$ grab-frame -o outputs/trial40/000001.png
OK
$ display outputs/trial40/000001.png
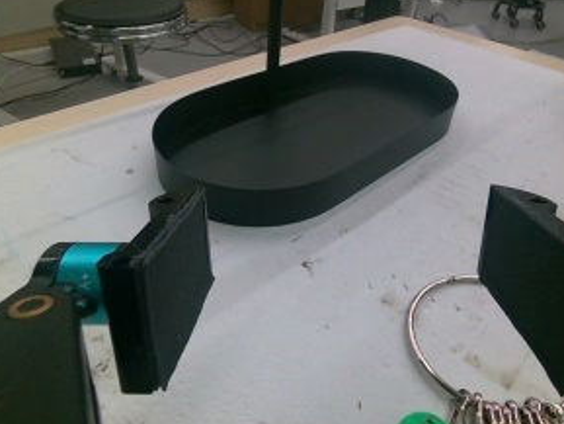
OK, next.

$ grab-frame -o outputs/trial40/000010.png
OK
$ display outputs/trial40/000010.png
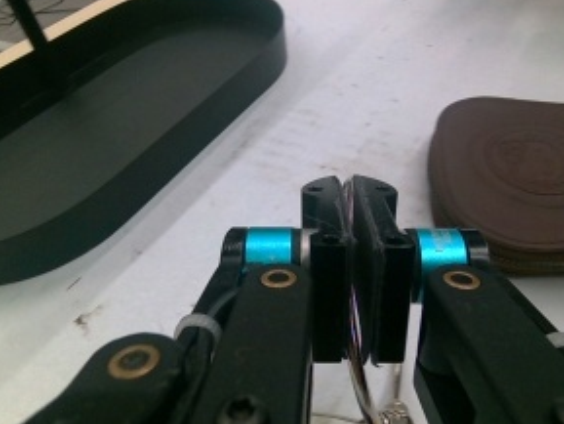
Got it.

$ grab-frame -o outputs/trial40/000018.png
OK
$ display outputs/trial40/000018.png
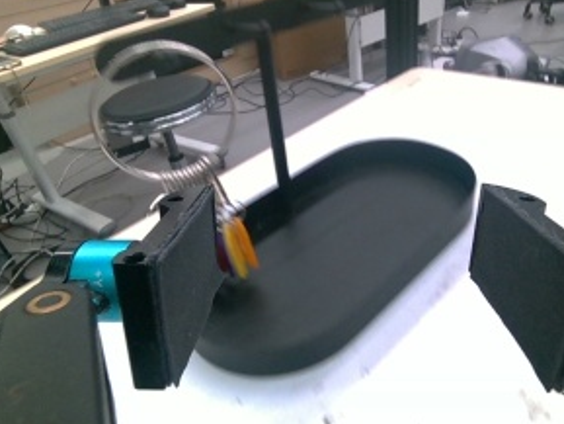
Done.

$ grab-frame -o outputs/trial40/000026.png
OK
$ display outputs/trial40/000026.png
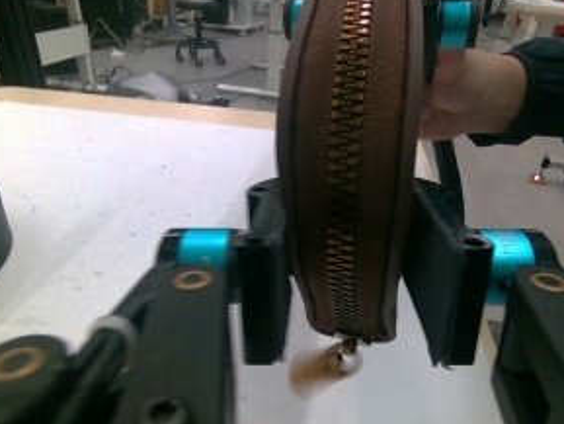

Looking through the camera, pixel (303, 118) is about 3.2 in away.
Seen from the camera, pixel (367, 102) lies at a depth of 3.1 in.
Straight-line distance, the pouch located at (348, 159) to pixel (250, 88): 109.8 in.
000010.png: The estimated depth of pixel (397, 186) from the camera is 9.2 in.
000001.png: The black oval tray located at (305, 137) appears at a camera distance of 14.4 in.
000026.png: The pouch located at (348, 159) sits 3.2 in from the camera.
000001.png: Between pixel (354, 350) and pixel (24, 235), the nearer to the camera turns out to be pixel (354, 350).
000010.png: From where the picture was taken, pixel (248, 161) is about 10.2 in away.
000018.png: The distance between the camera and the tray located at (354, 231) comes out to 14.9 in.
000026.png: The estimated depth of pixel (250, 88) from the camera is 108.2 in.
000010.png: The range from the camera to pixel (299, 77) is 12.3 in.
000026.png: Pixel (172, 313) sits 2.5 in from the camera.
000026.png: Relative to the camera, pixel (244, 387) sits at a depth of 7.8 in.
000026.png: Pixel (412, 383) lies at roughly 7.9 in from the camera.
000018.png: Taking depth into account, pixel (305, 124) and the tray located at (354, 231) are 70.4 in apart.
